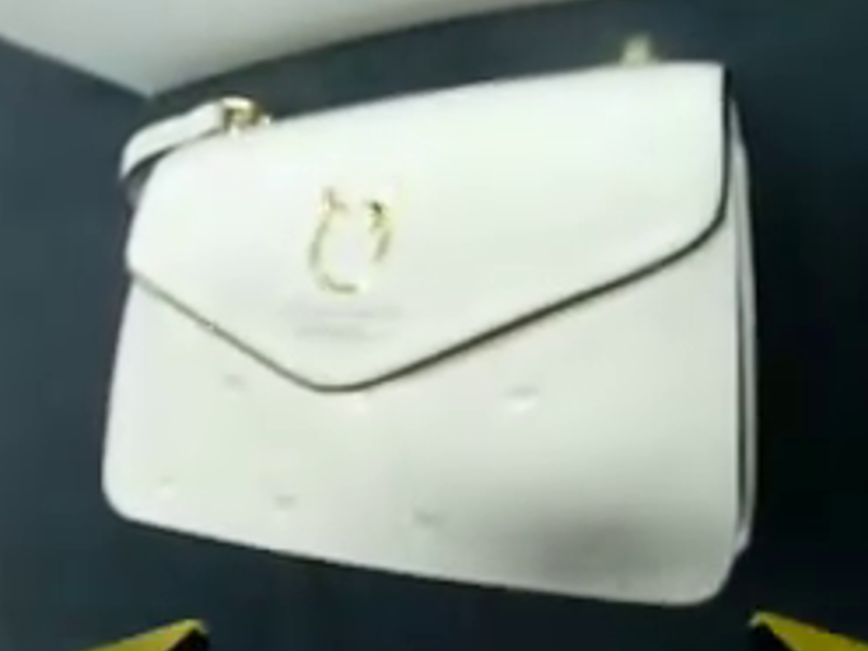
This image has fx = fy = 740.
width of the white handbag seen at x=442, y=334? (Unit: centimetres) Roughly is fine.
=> Around 13 cm
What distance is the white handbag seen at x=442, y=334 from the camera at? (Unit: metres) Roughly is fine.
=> Around 0.18 m
